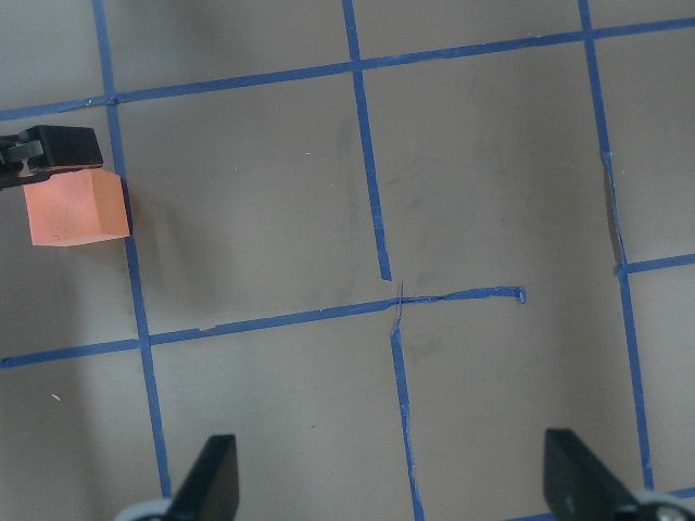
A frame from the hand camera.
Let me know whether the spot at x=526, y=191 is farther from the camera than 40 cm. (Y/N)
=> Y
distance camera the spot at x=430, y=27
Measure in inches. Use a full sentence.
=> In camera coordinates, the spot at x=430, y=27 has a depth of 19.6 in.
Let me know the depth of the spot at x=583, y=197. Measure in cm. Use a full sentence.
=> From the lens, the spot at x=583, y=197 is about 50.5 cm away.
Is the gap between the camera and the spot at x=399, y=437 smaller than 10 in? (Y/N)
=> N
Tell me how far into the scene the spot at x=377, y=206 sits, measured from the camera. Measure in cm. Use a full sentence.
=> From the lens, the spot at x=377, y=206 is about 49.9 cm away.
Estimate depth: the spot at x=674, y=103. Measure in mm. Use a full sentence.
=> Looking through the camera, the spot at x=674, y=103 is about 507 mm away.
